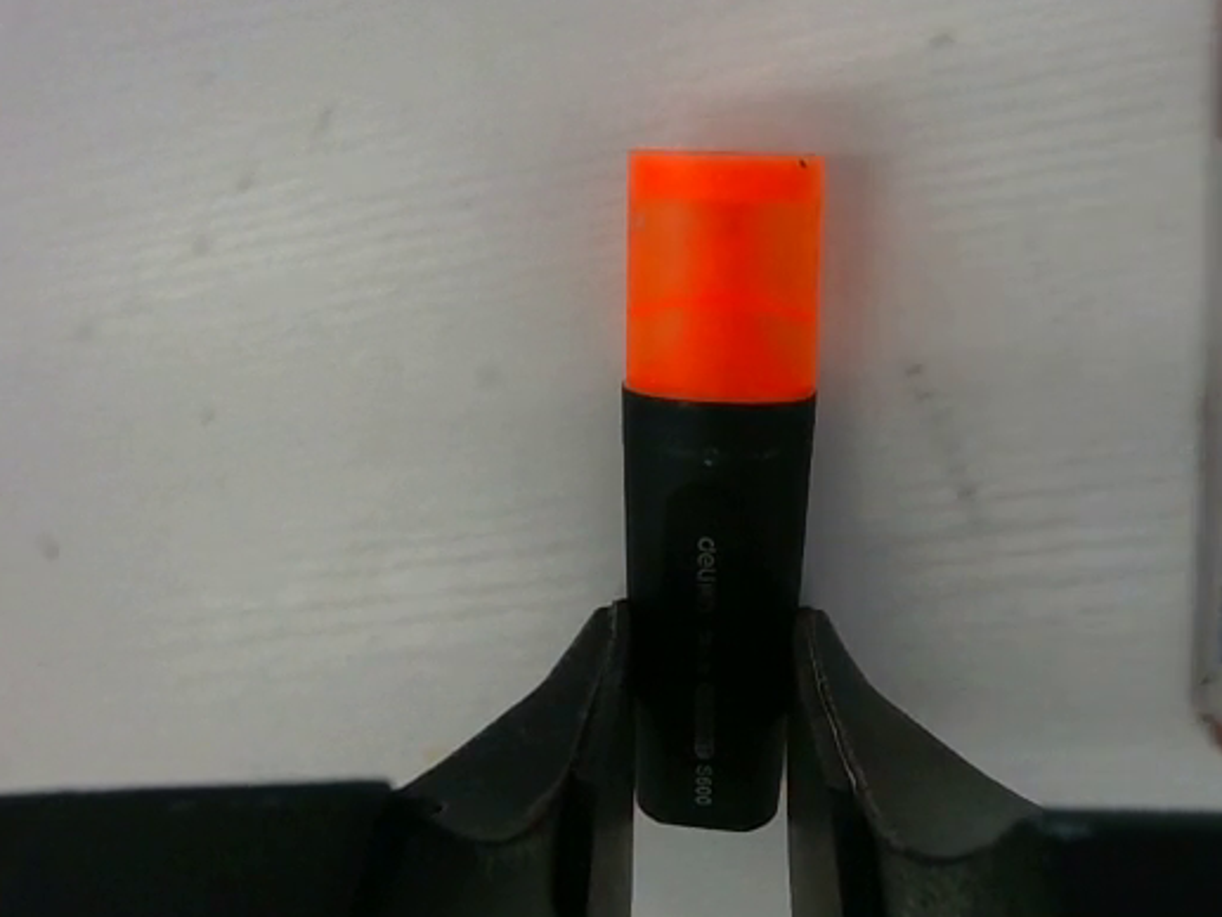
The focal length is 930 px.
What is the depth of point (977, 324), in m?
0.137
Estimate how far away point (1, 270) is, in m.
0.150
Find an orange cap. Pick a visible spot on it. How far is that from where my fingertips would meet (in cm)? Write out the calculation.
Where the fingertips would meet: at (712, 585), depth: about 14.9 cm
Orange cap: at (726, 228), depth: about 11.5 cm
Forward = object depth - fingertip depth = 11.5 - 14.9 = -3.4 cm
Right of the fingertips: about 0.2 cm
Down from the fingertips: about -4.8 cm
Straight-line distance = sqrt(forward^2 + right^2 + down^2) = sqrt((-3.4)^2 + 0.2^2 + (-4.8)^2) = 5.9 cm
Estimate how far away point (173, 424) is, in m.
0.155
